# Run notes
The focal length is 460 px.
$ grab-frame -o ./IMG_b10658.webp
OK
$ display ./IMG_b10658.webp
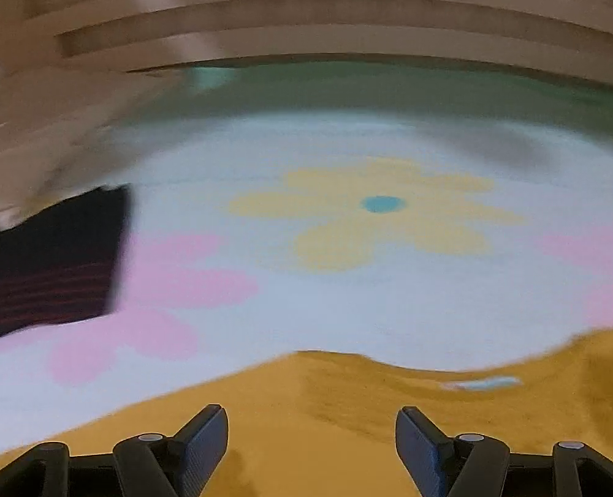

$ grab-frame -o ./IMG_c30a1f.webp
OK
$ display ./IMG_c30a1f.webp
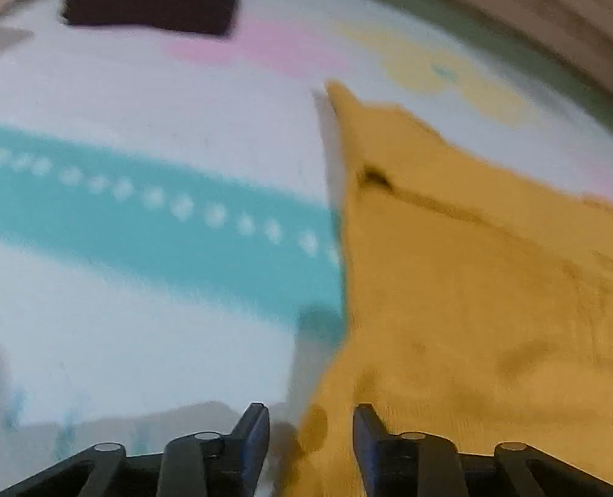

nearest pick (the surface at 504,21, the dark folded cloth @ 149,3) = the dark folded cloth @ 149,3
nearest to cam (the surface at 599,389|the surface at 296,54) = the surface at 599,389
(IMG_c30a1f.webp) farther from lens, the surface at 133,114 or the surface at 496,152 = the surface at 496,152
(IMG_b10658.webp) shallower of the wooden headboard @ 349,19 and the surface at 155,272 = the surface at 155,272
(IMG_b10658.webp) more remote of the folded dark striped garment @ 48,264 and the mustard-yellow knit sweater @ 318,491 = the folded dark striped garment
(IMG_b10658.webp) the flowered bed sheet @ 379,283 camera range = 43.4 centimeters
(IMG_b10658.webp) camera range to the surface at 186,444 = 10.1 centimeters
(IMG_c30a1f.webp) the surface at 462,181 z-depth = 35.0 centimeters
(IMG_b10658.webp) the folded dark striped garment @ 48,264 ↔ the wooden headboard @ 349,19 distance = 81.4 centimeters
